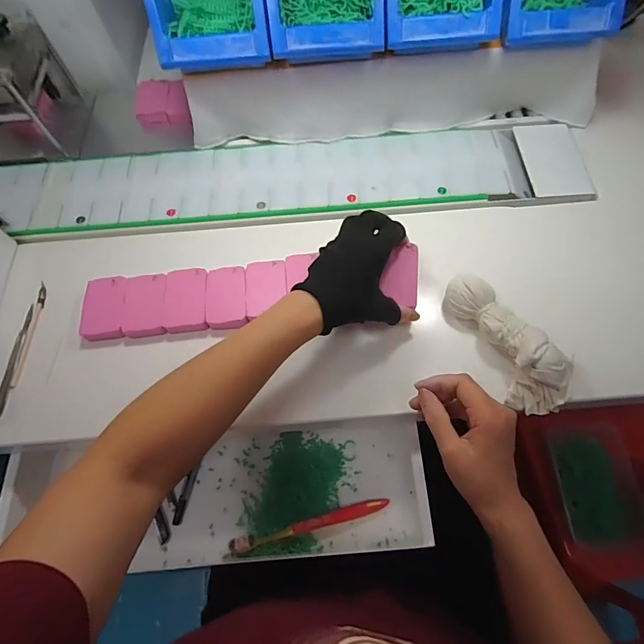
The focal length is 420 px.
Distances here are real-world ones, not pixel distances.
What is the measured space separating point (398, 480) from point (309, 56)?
19.51 inches

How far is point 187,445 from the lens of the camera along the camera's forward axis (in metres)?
0.33

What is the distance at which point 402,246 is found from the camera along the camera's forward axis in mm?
439

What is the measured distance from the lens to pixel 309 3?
1.525ft

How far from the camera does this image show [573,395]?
39.8cm

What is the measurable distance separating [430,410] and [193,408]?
0.20 m

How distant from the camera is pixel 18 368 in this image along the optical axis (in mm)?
474

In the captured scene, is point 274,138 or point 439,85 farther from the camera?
point 274,138

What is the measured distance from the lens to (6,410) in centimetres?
45.9

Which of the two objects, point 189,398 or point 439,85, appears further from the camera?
point 439,85

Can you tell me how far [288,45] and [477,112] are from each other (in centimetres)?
27.9

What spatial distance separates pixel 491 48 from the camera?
0.49 meters

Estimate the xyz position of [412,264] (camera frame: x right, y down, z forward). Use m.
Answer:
(0.099, -0.061, 0.443)

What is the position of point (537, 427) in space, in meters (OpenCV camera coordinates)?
(0.338, 0.165, 0.627)

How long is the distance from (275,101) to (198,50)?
10.0 centimetres

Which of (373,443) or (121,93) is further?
(121,93)

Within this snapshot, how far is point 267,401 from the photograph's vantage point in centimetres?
43.8

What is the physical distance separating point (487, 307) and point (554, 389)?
10.2 cm

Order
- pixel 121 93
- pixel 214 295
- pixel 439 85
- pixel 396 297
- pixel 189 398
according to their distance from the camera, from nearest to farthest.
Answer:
pixel 189 398, pixel 396 297, pixel 214 295, pixel 439 85, pixel 121 93

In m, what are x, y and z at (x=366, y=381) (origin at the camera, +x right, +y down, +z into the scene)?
(0.049, 0.066, 0.449)

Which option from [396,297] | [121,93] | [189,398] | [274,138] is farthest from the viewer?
[121,93]

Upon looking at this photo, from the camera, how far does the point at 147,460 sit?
0.31m

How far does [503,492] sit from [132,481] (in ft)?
0.92
